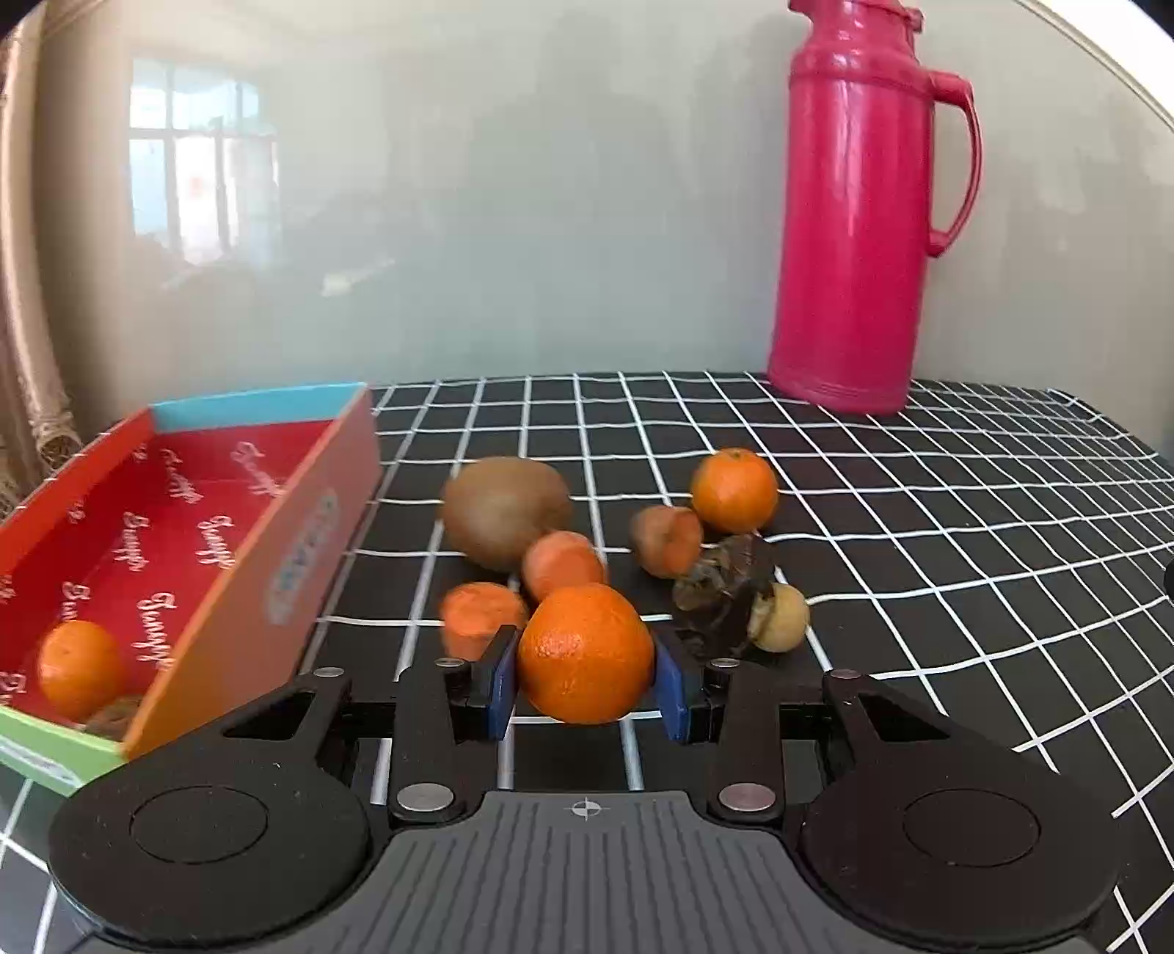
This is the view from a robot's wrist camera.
Q: Distance, the tall pink thermos flask located at x=873, y=213 to the brown kiwi located at x=505, y=511? Use cm.
A: Around 35.4cm, point to point.
Q: Can you estimate how wide the brown kiwi located at x=505, y=511 actually is? Use cm.
A: I'd estimate 5.1cm.
Q: The small tan round fruit located at x=781, y=625 is how far from the camera? Use cm.
A: That's 18.1cm.
Q: The open cardboard box located at x=242, y=587 is how far from the mandarin located at x=585, y=653? Use cm.
A: Roughly 10.8cm.
